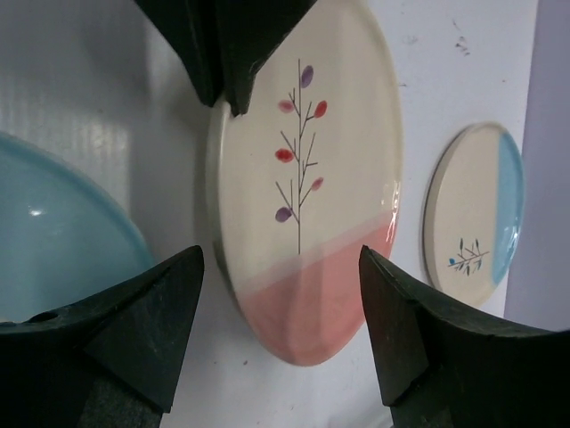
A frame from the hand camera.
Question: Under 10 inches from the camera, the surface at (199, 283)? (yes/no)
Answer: yes

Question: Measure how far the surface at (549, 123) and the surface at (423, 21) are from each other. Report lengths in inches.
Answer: Best guess: 10.1 inches.

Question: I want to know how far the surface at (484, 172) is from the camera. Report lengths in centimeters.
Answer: The surface at (484, 172) sits about 38.6 centimeters away.

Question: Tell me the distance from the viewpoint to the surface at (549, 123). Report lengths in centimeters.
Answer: The depth is 43.6 centimeters.

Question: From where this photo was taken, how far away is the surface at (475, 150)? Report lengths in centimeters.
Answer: The depth is 37.0 centimeters.

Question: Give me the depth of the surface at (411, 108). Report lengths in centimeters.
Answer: 30.3 centimeters, roughly.

